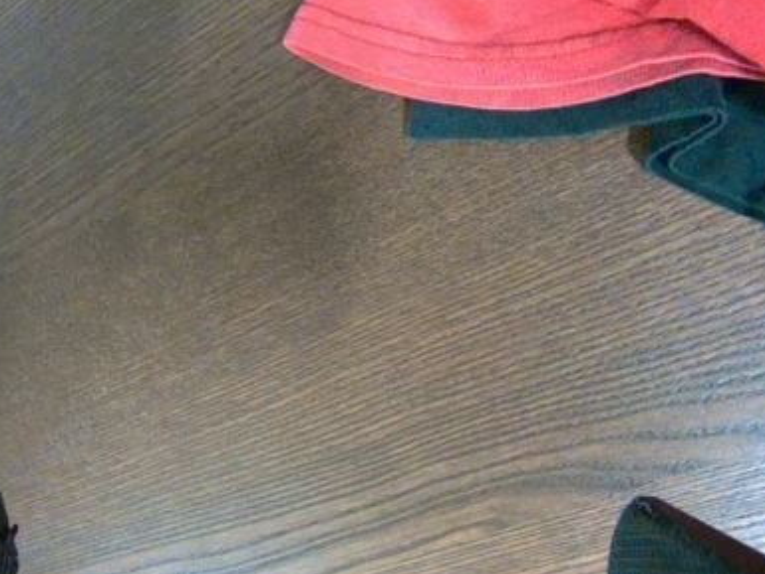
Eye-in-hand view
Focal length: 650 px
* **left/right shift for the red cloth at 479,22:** 5.4 cm right.
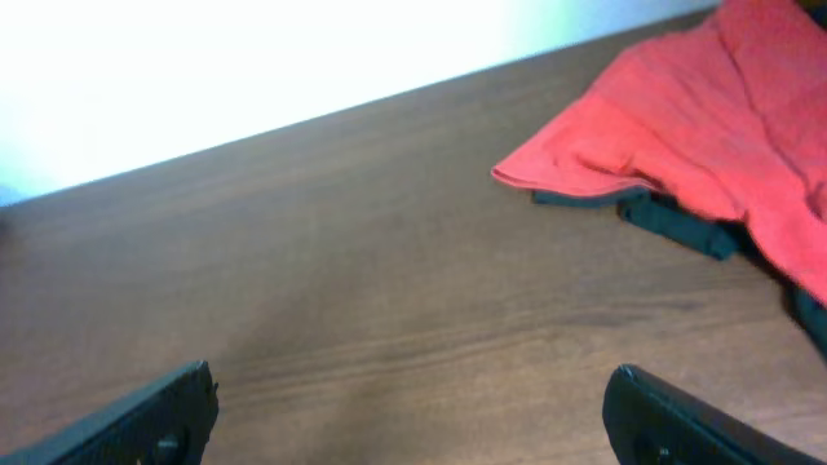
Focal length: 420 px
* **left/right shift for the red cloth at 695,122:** 27.3 cm right.
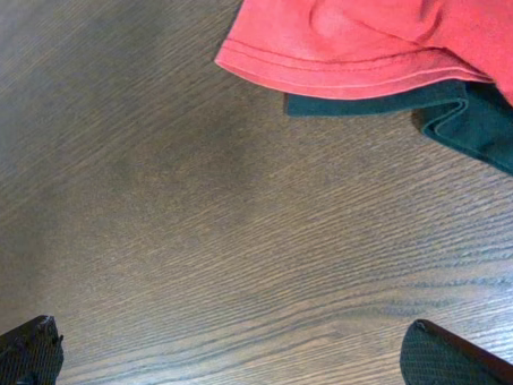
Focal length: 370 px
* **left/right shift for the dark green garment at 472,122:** 12.3 cm right.
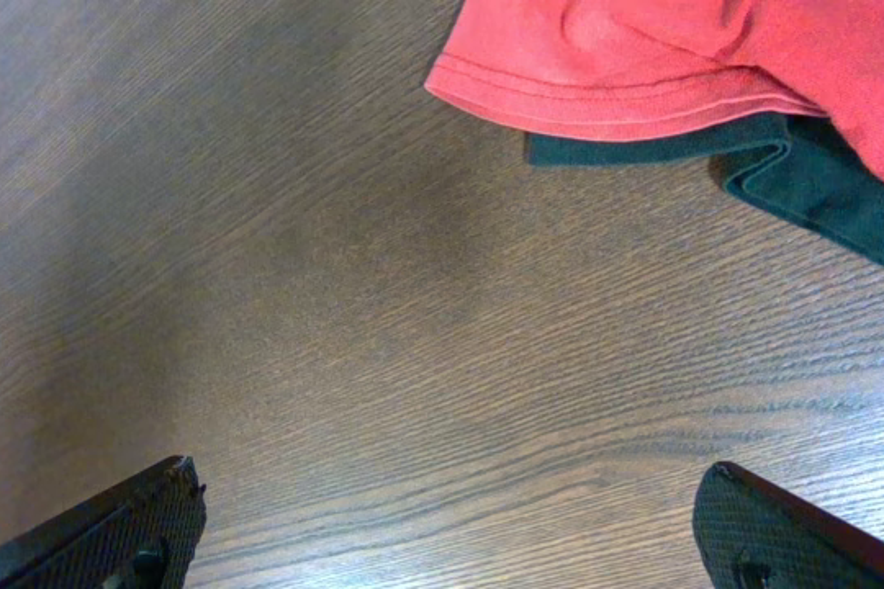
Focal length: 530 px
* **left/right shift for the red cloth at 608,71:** 6.2 cm right.
